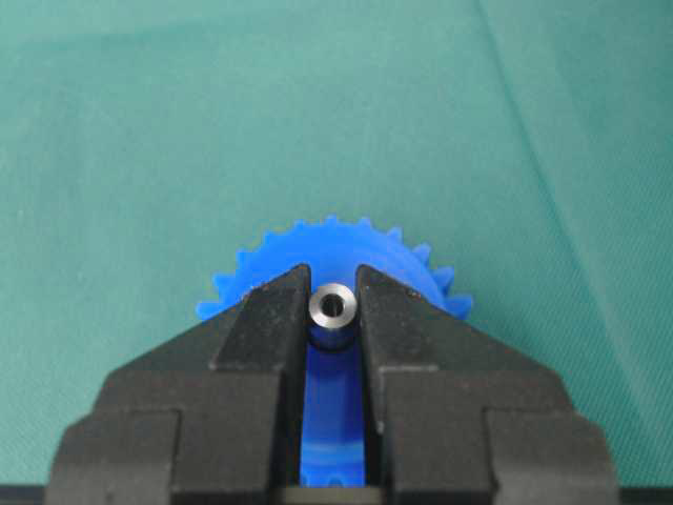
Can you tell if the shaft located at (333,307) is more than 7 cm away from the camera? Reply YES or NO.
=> YES
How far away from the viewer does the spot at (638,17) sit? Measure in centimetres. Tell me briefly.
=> The distance from the camera to the spot at (638,17) is 26.7 cm.
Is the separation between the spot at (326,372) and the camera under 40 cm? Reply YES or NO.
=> YES
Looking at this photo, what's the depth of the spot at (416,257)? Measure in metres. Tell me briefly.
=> Seen from the camera, the spot at (416,257) lies at a depth of 0.183 m.
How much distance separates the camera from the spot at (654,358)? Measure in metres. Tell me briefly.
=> The spot at (654,358) has a depth from the camera of 0.207 m.
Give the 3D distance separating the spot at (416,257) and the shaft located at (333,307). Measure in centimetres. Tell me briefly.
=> As the crow flies, the spot at (416,257) to the shaft located at (333,307) is 3.6 cm.
